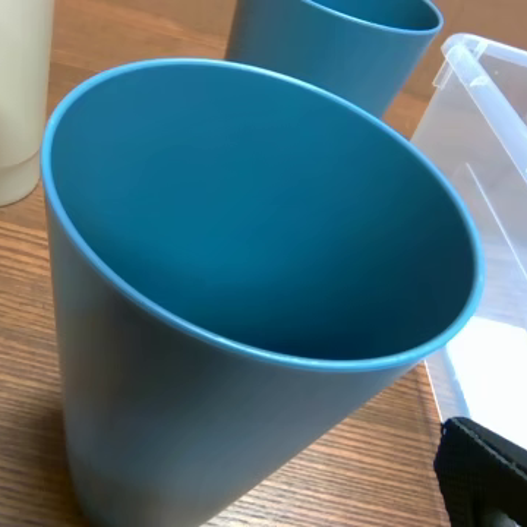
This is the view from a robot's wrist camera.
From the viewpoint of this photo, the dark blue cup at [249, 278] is 162 mm away.
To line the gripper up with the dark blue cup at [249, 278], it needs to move 15 mm right.
